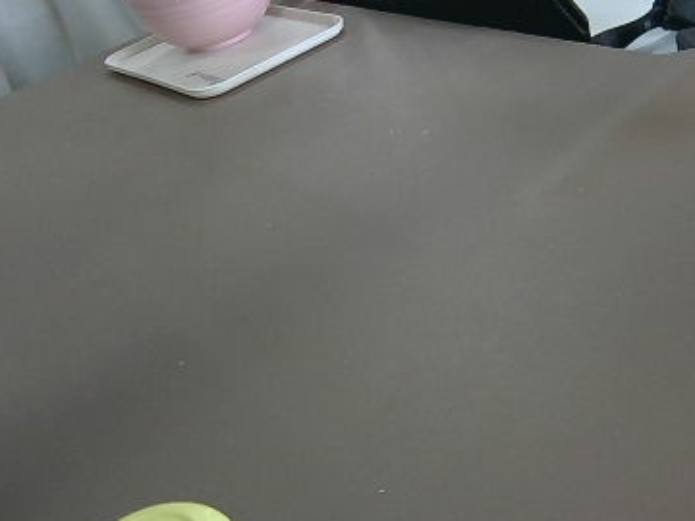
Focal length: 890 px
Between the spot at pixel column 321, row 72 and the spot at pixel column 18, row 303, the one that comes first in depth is the spot at pixel column 18, row 303.
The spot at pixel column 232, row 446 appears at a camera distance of 50.6 centimeters.
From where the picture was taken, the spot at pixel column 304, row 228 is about 69.3 centimeters away.
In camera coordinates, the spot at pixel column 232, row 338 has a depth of 59.6 centimeters.
